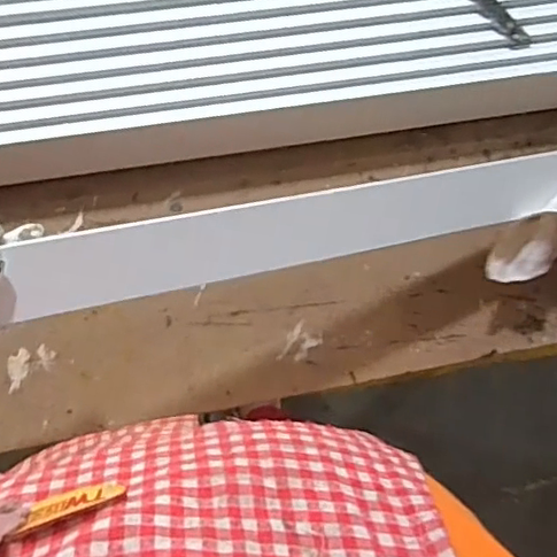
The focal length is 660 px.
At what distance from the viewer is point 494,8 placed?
0.583 meters

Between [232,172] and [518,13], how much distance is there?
293 millimetres

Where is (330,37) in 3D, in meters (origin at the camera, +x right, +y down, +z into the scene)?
(0.047, -0.218, 0.590)

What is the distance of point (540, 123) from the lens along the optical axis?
635 mm

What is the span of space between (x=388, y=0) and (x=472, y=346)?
0.320 meters

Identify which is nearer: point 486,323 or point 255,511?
point 255,511

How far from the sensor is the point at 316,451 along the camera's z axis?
258 millimetres

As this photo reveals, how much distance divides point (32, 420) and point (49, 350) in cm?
5.9

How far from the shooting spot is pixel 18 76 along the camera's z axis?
1.840ft

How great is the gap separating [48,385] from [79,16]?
12.47 inches

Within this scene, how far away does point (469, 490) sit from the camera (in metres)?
1.593

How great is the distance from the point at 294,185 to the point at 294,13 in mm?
155

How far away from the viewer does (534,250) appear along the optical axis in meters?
0.564

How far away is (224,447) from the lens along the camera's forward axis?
0.847ft

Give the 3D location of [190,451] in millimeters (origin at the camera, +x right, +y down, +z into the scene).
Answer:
(-34, 67, 257)

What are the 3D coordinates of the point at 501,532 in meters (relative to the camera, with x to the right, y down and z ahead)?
(0.529, 0.600, 1.571)

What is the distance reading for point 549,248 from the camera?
1.838 feet

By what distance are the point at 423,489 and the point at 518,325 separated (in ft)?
1.299

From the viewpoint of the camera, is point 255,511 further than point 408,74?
No

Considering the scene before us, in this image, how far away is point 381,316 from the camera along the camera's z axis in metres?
0.591
